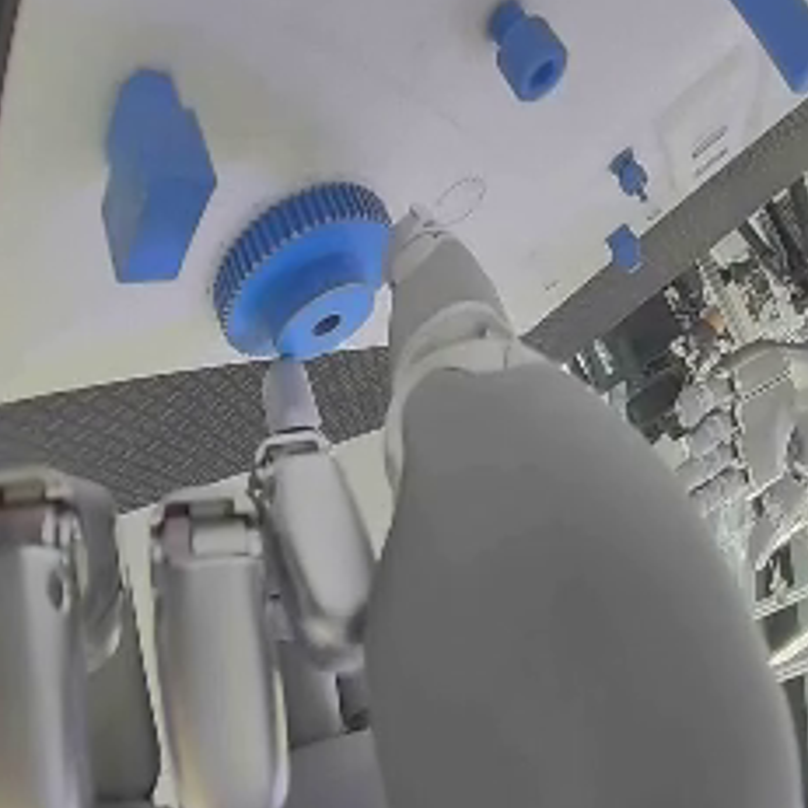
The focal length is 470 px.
1. Imagine walking toward the camera from a point far beyond both objects along its line of sight. Which would you reach second, the toothed gear or the blue block at (x=159, y=173)?
The blue block.
2. If a depth cutoff kept only the closer of the toothed gear and the blue block at (x=159, y=173), would the toothed gear be cut out?
Yes.
3. Which border of the frame, left or right, lies furthest from the blue block at (x=159, y=173)?
Right.
